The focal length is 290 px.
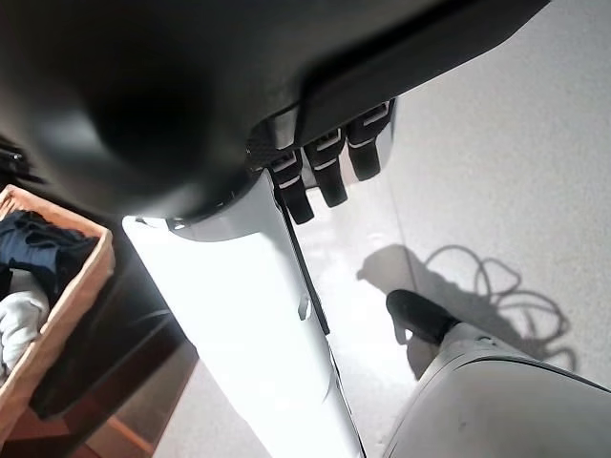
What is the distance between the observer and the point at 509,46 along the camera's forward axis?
556 mm

